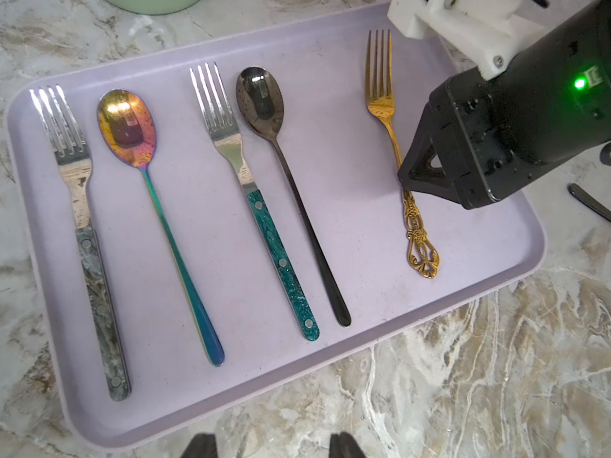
Question: If the teal handle at (259, 206) had been mistakenly moved to exactly where the rainbow spoon at (126, 123) is, which way would it need to go back in the image, left or right?
Answer: right

Question: Which way, right or left in the camera's view, would the rainbow spoon at (126, 123) move if kicked on the side turned away from the teal handle at (259, 206)?
Answer: right

Question: Of two statements, 'the grey handle at (94, 272) is left of the centre' and 'the grey handle at (94, 272) is right of the centre', which is true, the second or the first?
Answer: the first

